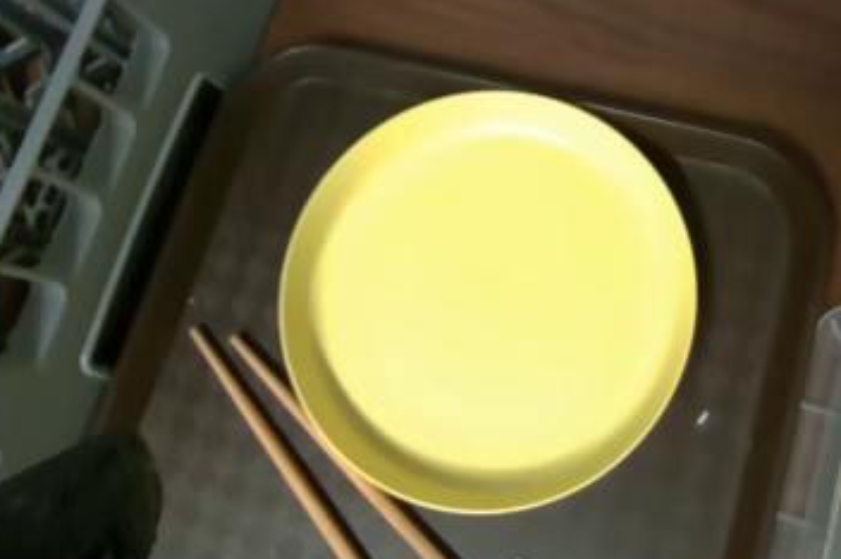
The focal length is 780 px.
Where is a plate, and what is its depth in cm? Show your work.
Location: (486, 297)
Edge pixels: (337, 452), (638, 151)
Span in the image = sqrt((638 - 337)^2 + (452 - 151)^2) = 426 px
Physical span ≈ 18.5 cm
Distance = focal length * physical span / span in the image = 780 * 18.5 / 426 = 33.9 cm
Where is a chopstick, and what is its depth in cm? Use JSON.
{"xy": [290, 469], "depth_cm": 34.6}
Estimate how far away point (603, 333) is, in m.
0.342
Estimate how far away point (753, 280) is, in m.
0.343
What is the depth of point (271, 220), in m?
0.381
